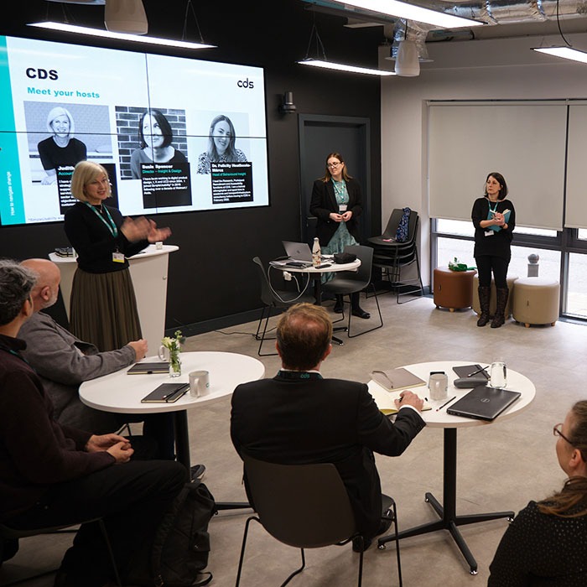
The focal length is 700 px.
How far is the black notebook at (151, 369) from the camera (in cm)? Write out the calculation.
Opposite edges: (127, 370), (169, 368)
Physical size ~ 20.4 cm
Size in the image = sqrt((169 - 127)**2 + (370 - 368)**2) = 42 px
Distance from the camera = focal length * physical size / size in the image = 700 * 20.4 / 42 = 340.0 cm
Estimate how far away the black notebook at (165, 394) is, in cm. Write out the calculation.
Opposite edges: (141, 402), (189, 383)
Physical size ~ 22.5 cm
Size in the image = sqrt((189 - 141)**2 + (402 - 383)**2) = 52 px
Distance from the camera = focal length * physical size / size in the image = 700 * 22.5 / 52 = 302.9 cm
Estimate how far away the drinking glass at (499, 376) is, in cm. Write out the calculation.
Opposite edges: (498, 361), (498, 388)
Physical size ~ 11.9 cm
Size in the image = 388 - 361 = 27 px
Distance from the camera = focal length * physical size / size in the image = 700 * 11.9 / 27 = 308.5 cm
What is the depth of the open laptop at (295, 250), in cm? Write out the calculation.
Opposite edges: (284, 249), (311, 253)
Physical size ~ 26.1 cm
Size in the image = sqrt((311 - 284)**2 + (253 - 249)**2) = 27 px
Distance from the camera = focal length * physical size / size in the image = 700 * 26.1 / 27 = 676.7 cm
